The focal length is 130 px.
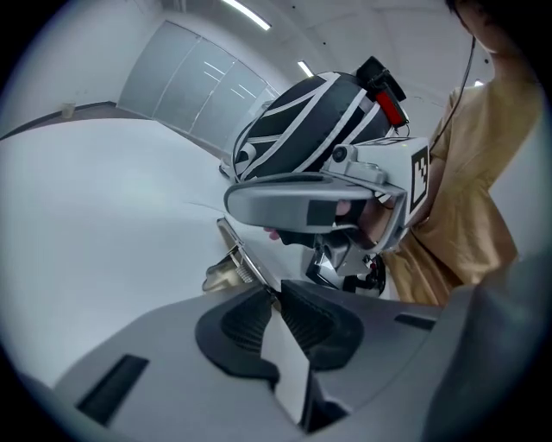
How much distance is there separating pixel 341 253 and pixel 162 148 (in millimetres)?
376

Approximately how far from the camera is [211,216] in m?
0.18

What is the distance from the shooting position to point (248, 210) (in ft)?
0.27

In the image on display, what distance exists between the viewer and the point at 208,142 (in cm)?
322.7

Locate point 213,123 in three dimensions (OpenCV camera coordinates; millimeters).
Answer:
(-1665, -2615, 2916)

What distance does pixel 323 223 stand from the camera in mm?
84

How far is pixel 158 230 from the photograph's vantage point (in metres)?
0.11

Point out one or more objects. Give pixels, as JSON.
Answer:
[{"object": "metal clip", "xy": [235, 259]}]

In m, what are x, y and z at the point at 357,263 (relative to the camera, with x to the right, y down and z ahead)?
(0.091, 0.050, 0.124)

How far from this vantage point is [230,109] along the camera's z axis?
2836mm

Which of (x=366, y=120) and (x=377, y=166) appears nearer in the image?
(x=377, y=166)

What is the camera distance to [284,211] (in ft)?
0.27

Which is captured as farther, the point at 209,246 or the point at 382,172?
the point at 209,246

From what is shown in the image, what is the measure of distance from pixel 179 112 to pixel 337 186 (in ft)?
13.99

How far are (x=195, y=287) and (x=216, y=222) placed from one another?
9.3 cm

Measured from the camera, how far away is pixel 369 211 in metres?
0.10

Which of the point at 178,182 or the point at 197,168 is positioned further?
the point at 197,168

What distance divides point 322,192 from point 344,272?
0.335ft
